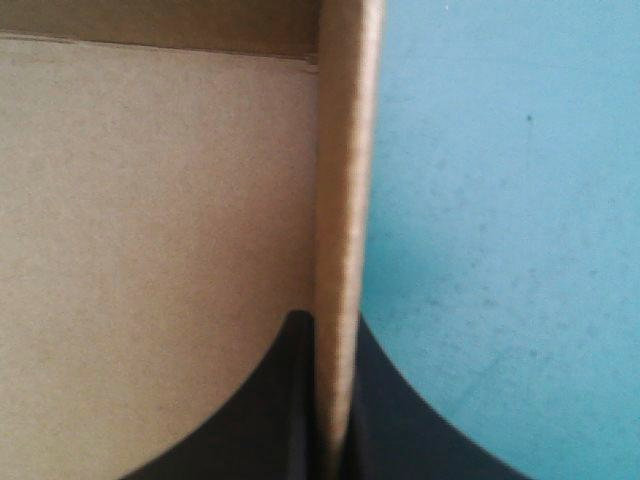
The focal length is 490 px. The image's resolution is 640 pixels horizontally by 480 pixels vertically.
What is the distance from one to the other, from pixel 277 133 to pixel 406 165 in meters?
0.053

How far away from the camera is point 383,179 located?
7.39 inches

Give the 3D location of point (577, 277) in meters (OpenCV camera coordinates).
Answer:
(0.098, 0.023, 0.190)

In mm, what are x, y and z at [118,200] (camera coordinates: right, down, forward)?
(-69, -6, 170)

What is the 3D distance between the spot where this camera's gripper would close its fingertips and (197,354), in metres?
0.074

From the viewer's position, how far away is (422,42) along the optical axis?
0.594ft

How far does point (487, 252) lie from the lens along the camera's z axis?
0.622ft

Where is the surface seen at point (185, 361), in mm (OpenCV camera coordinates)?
(-48, 52, 179)

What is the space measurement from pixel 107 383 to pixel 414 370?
116mm

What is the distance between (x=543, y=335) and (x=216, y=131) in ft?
0.475

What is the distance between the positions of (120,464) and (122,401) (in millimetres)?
26

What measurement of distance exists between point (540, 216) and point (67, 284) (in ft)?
0.574

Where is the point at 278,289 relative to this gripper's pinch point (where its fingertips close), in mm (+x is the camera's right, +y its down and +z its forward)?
(-16, -6, 51)

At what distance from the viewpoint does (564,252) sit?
189mm

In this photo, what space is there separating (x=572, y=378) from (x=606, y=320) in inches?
1.03

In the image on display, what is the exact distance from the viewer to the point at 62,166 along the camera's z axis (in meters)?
0.170

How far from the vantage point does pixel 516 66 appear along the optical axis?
181 millimetres

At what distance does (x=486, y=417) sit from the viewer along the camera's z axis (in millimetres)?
197

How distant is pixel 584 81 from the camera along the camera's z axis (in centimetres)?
18.1

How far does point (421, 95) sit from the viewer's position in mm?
183

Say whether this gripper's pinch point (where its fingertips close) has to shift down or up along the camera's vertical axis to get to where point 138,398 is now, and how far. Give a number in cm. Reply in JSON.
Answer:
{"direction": "down", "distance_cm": 3.5}

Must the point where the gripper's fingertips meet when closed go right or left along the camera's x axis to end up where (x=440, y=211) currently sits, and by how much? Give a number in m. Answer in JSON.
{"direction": "right", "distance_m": 0.045}
